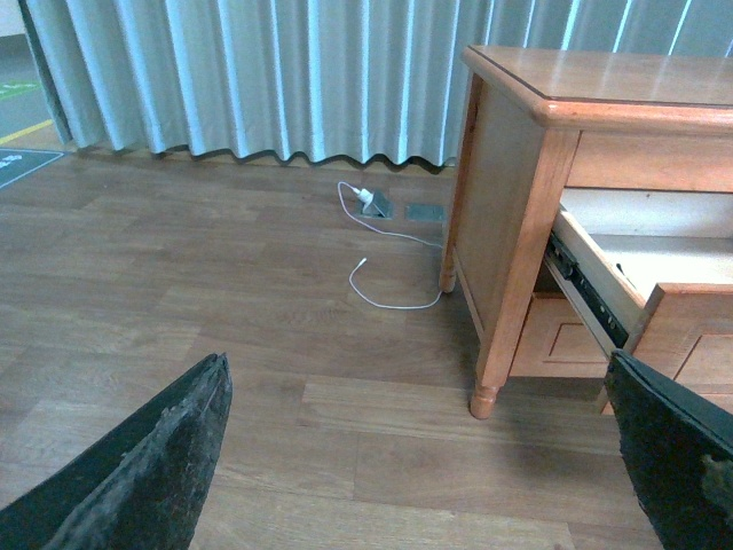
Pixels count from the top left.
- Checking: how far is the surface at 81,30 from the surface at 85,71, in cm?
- It comes to 15.2 centimetres.
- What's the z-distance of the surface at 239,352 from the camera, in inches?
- I'd say 34.3 inches.
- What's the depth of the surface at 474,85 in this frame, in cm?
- I'd estimate 73.7 centimetres.
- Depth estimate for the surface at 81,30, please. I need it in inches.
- About 56.1 inches.
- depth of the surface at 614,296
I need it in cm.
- The surface at 614,296 sits about 41.7 centimetres away.
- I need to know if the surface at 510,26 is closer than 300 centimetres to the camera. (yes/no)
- Yes.
